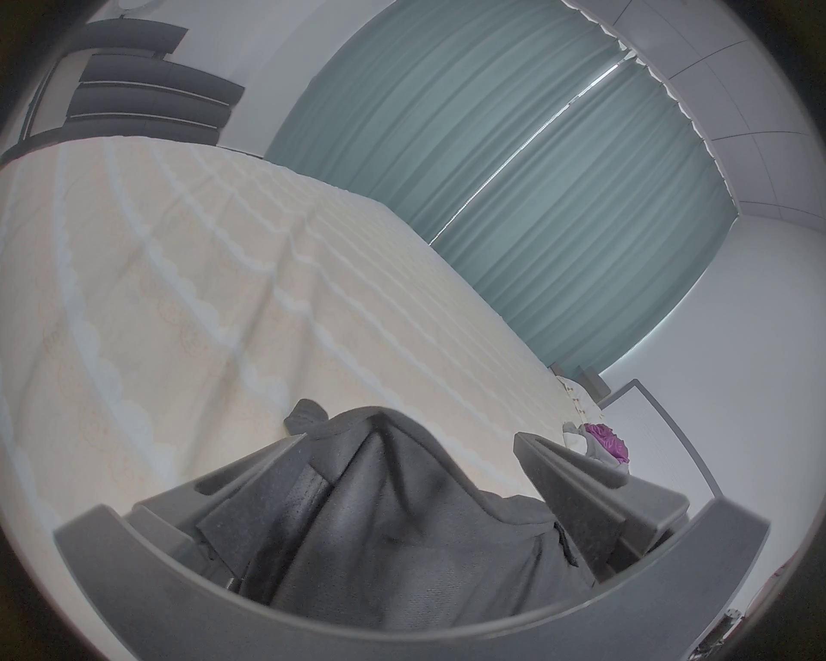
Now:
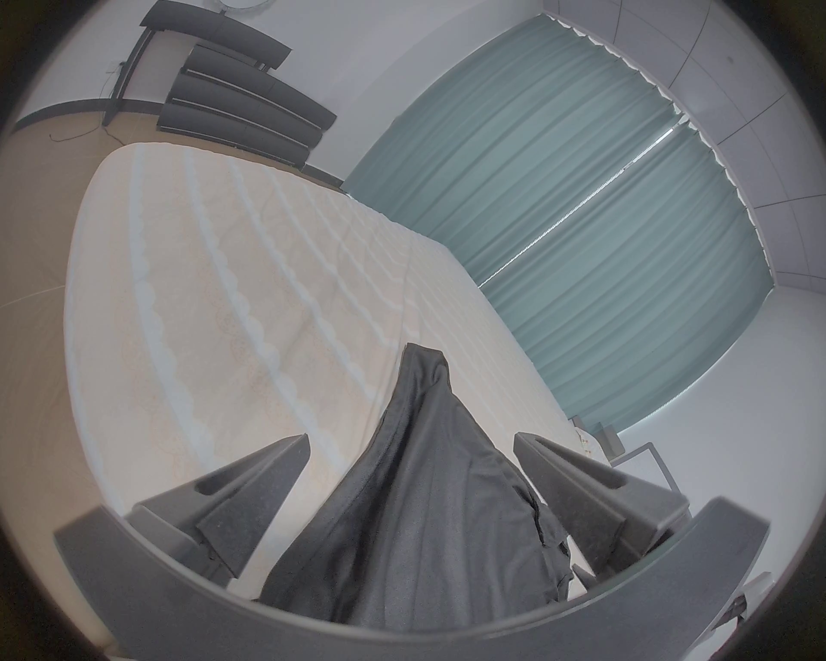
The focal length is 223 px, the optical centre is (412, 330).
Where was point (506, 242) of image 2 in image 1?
[453, 190]
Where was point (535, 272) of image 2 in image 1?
[489, 218]
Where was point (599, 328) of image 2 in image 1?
[566, 269]
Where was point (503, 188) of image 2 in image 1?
[442, 131]
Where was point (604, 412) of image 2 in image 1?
[581, 356]
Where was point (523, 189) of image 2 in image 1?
[464, 129]
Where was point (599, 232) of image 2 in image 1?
[554, 168]
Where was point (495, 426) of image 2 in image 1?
[475, 424]
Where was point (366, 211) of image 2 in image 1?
[258, 160]
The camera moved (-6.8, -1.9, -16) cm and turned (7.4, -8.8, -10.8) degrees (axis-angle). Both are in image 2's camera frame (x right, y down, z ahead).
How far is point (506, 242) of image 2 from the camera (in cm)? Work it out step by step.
In image 1: (453, 190)
Lens distortion: too large to triangulate
Estimated depth ≈ 144.1 cm
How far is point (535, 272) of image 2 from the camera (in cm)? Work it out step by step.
In image 1: (489, 218)
Lens distortion: too large to triangulate
Estimated depth ≈ 140.5 cm
